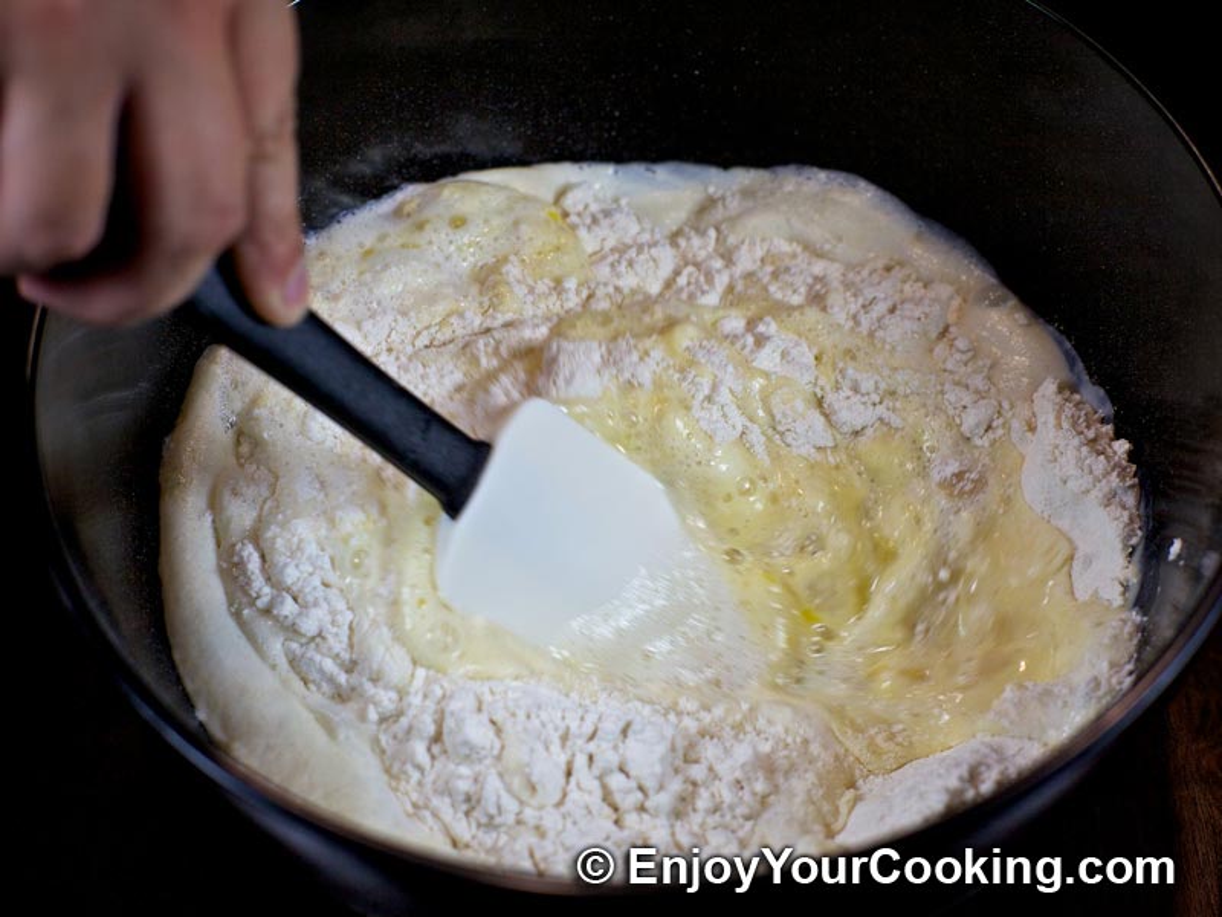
Input: Tell me if the spatula at column 491, row 495 would slide into a 3.5cm opening without touching the sides. True or false?
Output: False.
Input: Width of the black spatula handle at column 349, row 393 please.
Output: 2cm.
